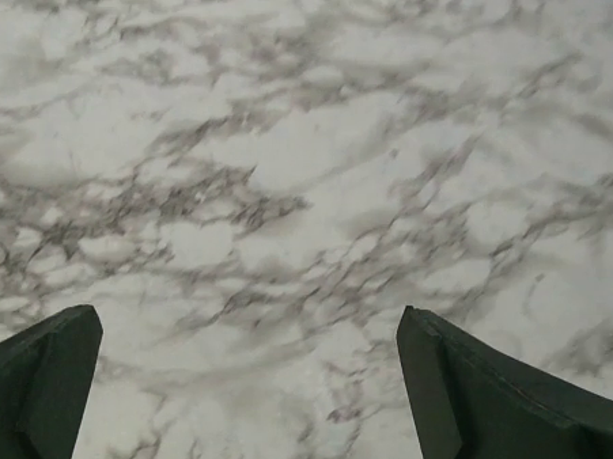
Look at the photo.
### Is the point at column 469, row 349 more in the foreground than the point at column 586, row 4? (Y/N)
Y.

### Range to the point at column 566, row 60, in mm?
629

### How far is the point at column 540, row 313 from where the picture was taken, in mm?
457

